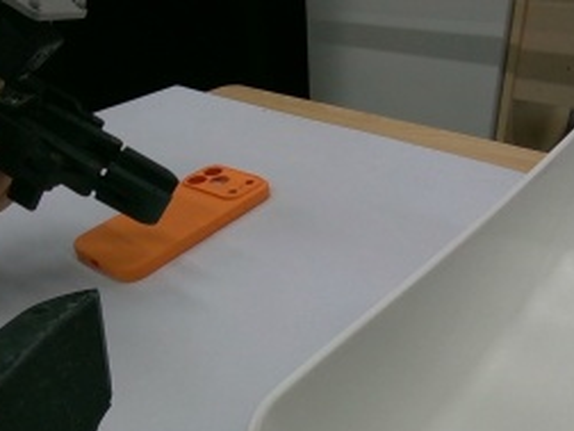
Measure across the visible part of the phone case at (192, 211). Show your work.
Real size ~ 15.1 cm
Edge pixels: (91, 267), (259, 176)
Size in pixels = sqrt((259 - 91)**2 + (267 - 176)**2) = 191 px
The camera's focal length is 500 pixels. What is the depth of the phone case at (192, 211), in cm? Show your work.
Distance = focal length * real size / size in pixels = 500 * 15.1 / 191 = 39.5 cm
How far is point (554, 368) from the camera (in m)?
0.240
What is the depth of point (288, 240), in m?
0.357
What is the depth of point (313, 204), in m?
0.398
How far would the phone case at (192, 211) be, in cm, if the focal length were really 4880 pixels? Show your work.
Distance = focal length * real size / size in pixels = 4880 * 15.1 / 191 = 385.8 cm
